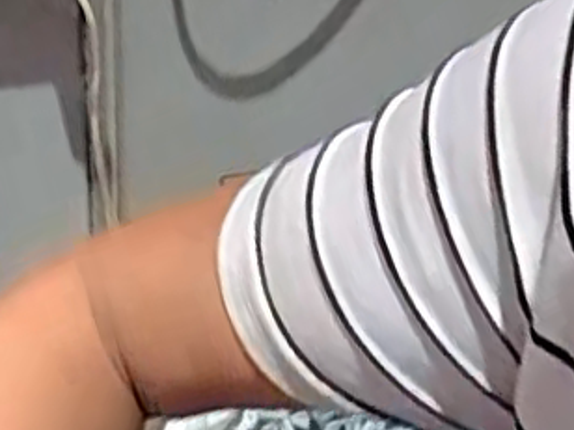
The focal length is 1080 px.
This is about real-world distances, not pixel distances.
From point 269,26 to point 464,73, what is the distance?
0.654 m

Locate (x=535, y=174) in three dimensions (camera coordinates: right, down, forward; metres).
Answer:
(0.055, -0.009, 0.261)

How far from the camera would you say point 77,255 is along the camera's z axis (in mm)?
364

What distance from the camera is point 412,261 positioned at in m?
0.286

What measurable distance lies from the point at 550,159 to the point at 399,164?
4.5cm

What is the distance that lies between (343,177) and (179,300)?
0.076m

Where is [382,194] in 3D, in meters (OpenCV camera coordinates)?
(0.024, -0.005, 0.292)

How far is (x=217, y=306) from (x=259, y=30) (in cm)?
60.6

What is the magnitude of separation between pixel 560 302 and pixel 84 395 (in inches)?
5.85

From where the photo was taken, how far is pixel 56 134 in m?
1.027

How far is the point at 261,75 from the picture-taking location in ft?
3.079

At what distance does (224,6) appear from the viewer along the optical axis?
2.929 feet

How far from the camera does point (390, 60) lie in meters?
0.987

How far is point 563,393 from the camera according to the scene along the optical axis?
256 millimetres

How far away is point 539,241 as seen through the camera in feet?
0.844

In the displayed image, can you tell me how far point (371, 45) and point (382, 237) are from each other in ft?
2.291

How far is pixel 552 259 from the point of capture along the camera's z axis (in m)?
0.255

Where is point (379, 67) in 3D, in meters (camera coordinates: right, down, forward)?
(0.077, -0.128, 0.987)
